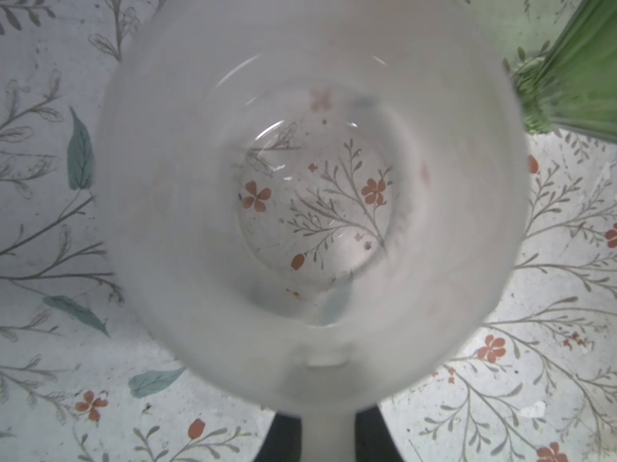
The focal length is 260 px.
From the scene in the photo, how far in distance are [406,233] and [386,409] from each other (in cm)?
9.1

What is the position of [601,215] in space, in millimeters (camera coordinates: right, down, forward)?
(157, -8, 128)

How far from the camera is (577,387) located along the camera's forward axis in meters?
0.14

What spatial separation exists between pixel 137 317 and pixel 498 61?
8.54 inches

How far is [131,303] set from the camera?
13.7 centimetres

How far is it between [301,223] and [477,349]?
11.5cm

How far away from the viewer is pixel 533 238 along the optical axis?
0.425ft

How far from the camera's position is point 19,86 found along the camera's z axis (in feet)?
0.42

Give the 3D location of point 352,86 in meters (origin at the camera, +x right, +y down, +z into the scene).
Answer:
(0.022, -0.066, 0.125)

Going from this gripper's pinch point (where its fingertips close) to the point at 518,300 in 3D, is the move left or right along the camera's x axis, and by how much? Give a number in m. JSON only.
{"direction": "right", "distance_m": 0.108}

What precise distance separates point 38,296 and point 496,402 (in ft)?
0.81

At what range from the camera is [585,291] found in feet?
0.43

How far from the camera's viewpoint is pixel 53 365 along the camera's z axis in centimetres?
14.1

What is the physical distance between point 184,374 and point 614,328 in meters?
0.23

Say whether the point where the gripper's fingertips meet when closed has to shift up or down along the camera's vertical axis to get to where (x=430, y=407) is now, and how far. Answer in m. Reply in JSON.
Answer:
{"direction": "down", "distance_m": 0.041}

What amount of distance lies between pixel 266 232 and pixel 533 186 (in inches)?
5.50

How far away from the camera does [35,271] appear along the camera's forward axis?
13.7 centimetres

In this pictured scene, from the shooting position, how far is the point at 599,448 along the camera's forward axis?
0.14 m

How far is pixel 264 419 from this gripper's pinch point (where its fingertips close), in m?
0.07

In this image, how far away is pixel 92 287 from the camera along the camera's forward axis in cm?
13.7

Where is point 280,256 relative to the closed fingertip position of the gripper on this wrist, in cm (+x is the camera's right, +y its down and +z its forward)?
(-1.9, -3.9, 4.0)

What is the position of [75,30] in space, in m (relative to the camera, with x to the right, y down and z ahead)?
(-0.105, -0.086, 0.126)
